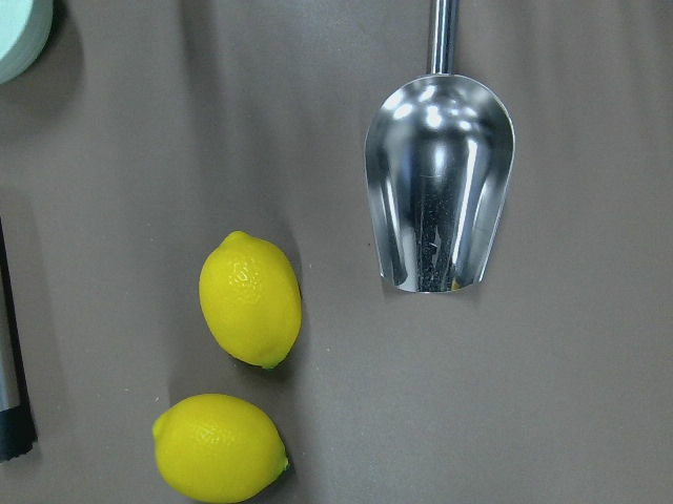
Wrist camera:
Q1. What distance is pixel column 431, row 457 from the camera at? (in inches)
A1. 14.0

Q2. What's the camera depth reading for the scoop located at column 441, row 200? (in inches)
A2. 12.9

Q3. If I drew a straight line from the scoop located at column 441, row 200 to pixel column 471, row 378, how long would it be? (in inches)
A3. 5.2

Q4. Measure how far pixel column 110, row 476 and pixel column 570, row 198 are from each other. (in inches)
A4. 15.7

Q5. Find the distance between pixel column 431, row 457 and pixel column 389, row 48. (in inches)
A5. 11.8

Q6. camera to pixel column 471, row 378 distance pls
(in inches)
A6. 13.9

